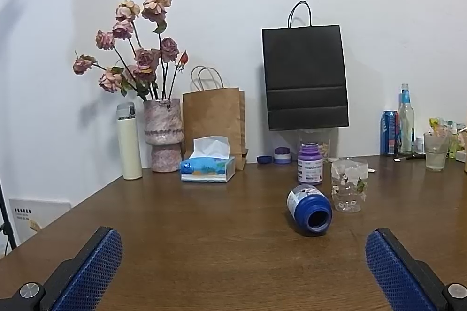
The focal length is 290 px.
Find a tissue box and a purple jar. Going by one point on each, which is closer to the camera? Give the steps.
Tissue box: at (208, 167), depth ≈ 77.4 cm
Purple jar: at (310, 163), depth ≈ 69.3 cm
Depths: 69.3 < 77.4
Answer: purple jar
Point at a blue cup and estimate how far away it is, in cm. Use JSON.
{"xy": [310, 210], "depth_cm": 42.2}
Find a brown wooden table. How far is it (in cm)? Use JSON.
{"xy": [197, 260], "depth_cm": 38.4}
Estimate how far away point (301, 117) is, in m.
0.87
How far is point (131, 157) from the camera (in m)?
0.84
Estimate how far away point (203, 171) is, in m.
0.78
